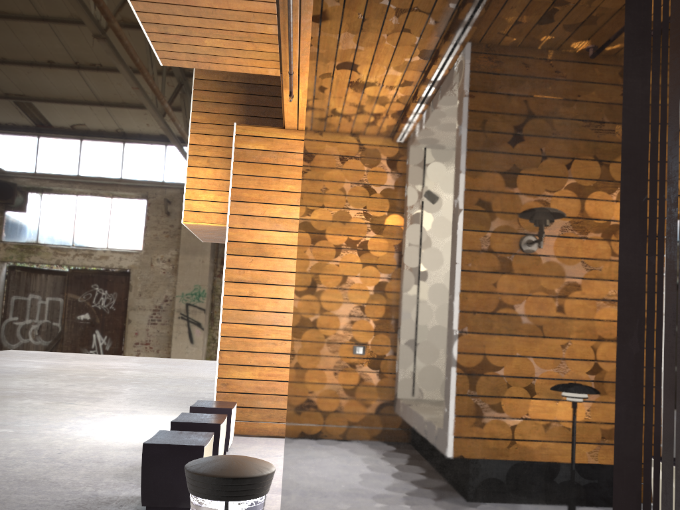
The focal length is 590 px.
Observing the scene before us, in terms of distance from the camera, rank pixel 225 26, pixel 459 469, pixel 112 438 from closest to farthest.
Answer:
pixel 459 469 → pixel 225 26 → pixel 112 438

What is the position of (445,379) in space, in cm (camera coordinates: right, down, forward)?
(24, 22, 135)

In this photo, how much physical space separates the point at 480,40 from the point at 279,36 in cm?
299

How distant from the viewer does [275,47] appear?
165 inches

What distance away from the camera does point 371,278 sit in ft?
4.42

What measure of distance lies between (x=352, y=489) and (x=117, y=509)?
2.56 m

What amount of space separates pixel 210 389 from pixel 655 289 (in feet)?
28.4

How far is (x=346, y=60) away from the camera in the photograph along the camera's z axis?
4.52ft

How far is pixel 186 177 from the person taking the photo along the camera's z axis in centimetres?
699

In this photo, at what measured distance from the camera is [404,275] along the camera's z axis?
1353 mm

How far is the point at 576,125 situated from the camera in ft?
4.63

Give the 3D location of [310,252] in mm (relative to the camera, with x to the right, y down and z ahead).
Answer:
(-67, -74, 1340)

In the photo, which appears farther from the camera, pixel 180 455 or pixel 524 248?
pixel 180 455

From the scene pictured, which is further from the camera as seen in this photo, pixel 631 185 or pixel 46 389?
pixel 46 389

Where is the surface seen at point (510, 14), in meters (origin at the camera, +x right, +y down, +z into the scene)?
(0.41, -0.65, 1.42)

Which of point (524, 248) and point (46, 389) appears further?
point (46, 389)

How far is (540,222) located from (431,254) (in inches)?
10.8

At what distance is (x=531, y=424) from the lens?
4.44 feet

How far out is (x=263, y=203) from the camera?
586 cm

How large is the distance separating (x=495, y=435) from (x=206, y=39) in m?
3.70

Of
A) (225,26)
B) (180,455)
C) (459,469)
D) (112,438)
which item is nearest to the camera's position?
(459,469)

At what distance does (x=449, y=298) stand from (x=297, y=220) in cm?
460

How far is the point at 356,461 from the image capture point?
132cm
